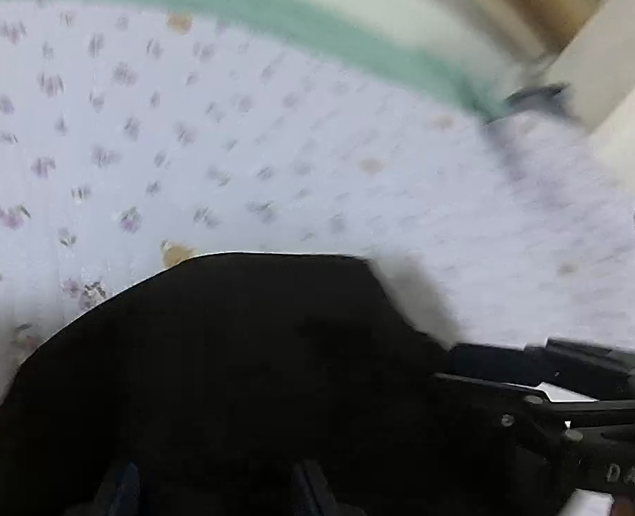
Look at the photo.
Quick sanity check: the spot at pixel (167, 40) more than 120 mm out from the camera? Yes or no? Yes
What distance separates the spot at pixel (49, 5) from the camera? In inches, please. 9.0 in
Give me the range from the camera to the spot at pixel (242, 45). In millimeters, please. 337 mm
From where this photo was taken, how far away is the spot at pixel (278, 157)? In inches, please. 11.6 in
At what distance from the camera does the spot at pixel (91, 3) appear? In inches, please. 10.0 in
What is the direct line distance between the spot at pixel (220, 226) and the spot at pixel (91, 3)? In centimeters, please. 21.1 cm
